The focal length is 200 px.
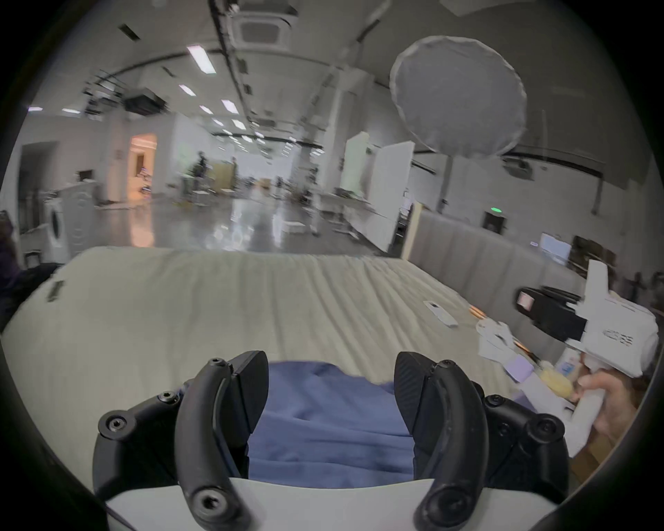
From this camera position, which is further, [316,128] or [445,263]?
[316,128]

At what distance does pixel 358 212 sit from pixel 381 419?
4.055 metres

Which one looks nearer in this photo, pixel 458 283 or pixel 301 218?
pixel 458 283

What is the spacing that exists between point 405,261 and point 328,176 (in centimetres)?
502.2

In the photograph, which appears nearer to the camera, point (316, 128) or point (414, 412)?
point (414, 412)

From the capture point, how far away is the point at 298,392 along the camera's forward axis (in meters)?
0.313

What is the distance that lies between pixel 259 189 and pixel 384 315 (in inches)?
272.18

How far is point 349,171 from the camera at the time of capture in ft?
13.418

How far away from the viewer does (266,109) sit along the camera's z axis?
5.511m

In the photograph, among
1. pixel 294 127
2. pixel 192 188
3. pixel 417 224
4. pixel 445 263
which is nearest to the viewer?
pixel 445 263

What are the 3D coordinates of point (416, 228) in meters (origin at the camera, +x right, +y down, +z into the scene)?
(0.525, -0.235, 1.143)

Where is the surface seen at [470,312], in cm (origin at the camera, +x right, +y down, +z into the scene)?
(60.6, 20.3, 71.0)

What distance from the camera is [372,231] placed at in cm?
341.5

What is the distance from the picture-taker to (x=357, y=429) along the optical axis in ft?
0.849

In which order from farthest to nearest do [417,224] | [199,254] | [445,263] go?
[417,224] → [445,263] → [199,254]

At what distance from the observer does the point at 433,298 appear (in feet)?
2.576

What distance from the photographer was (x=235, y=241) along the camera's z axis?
254.2 cm

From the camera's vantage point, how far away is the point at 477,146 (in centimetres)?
86.7

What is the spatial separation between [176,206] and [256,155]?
143.37 inches

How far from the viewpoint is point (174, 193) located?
171.38 inches

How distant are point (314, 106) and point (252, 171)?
325.5 centimetres

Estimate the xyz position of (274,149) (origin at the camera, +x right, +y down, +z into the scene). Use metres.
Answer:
(-2.130, -4.318, 6.290)

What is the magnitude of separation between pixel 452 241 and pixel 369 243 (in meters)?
2.683
